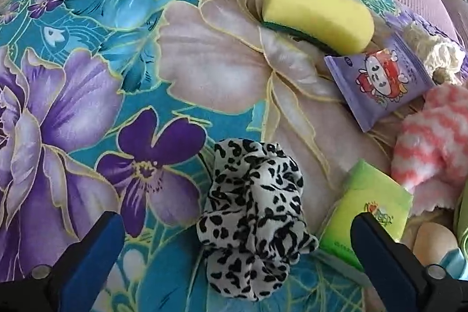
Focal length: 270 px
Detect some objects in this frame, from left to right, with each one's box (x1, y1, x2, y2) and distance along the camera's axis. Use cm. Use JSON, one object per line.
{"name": "leopard print scrunchie", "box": [197, 139, 318, 301], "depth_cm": 10.5}
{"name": "green packet", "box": [316, 159, 412, 283], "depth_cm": 14.3}
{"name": "purple snack packet", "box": [325, 33, 435, 132], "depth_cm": 18.4}

